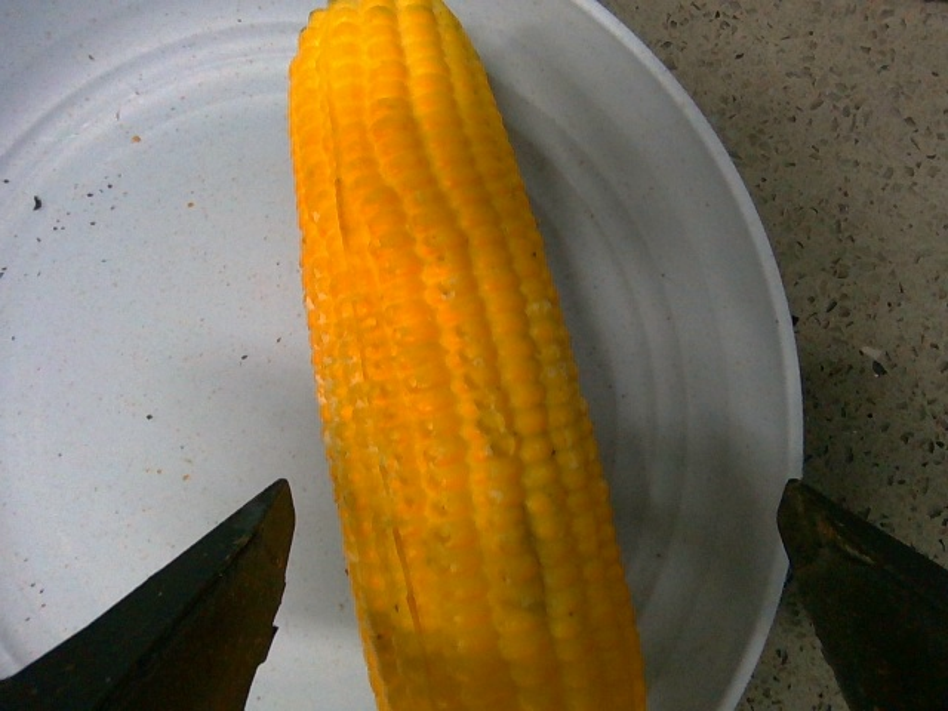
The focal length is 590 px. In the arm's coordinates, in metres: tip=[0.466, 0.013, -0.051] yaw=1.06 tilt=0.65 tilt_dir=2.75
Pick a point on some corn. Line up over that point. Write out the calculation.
Corn: pixel (461, 385)
Where the gripper would land: (521, 495)
Error right in the picture: about -0.010 m
Error up in the picture: about 0.017 m
Picture right, in the arm's axes = (cos(yaw), sin(yaw)) = (cos(1.06), sin(1.06)) = (0.489, 0.872)
Picture up, in the arm's axes = (-sin(yaw), cos(yaw)) = (-0.872, 0.489)
Move = error right * picture right + error up * picture up = -0.010 * (0.489, 0.872) + 0.017 * (-0.872, 0.489) = (-0.020, 0.000) m
Target = tip + move = (0.466, 0.013) + (-0.020, 0.000) = (0.446, 0.013) m
Distance to move = sqrt((-0.020)^2 + 0.000^2) = 0.02000 m
Lined up before the move (within 0.02 m)? 0.02000 >= 0.02, so no
